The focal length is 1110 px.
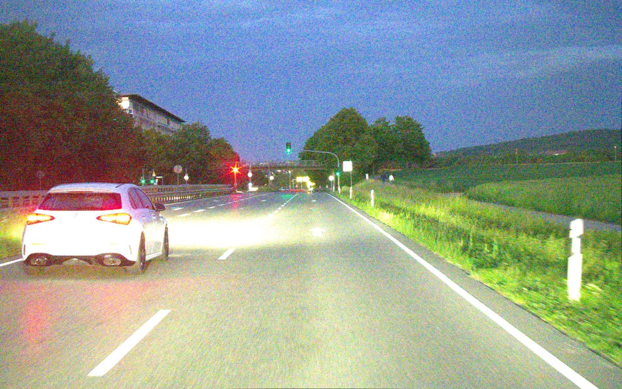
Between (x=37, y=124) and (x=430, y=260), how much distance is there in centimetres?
5930

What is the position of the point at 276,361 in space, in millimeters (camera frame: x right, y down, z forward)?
(-264, 1395, 9141)

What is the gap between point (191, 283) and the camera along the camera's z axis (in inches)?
608

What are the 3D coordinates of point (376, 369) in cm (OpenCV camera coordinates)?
(53, 139, 872)

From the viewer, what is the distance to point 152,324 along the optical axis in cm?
1120

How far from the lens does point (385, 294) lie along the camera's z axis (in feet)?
46.7

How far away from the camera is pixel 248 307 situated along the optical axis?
42.2 feet

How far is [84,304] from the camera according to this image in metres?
13.0

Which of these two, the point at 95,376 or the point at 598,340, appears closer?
the point at 95,376

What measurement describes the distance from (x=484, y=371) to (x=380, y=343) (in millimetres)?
1573

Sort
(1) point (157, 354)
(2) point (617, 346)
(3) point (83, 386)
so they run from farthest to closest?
(2) point (617, 346), (1) point (157, 354), (3) point (83, 386)

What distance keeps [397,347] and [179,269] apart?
28.3 ft

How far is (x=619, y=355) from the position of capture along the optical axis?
32.1 feet

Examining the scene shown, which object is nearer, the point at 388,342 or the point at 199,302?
the point at 388,342

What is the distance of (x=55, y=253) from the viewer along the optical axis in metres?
15.3

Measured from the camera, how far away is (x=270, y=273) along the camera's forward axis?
17.3m

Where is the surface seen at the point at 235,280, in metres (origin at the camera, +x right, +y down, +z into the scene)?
(-1.06, 1.28, 15.97)

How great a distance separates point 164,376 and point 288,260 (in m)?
11.2

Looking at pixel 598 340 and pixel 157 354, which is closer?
pixel 157 354

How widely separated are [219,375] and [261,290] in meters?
6.18

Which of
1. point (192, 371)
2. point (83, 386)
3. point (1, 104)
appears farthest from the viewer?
point (1, 104)

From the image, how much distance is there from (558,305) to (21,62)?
6302 centimetres

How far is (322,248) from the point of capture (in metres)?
23.3
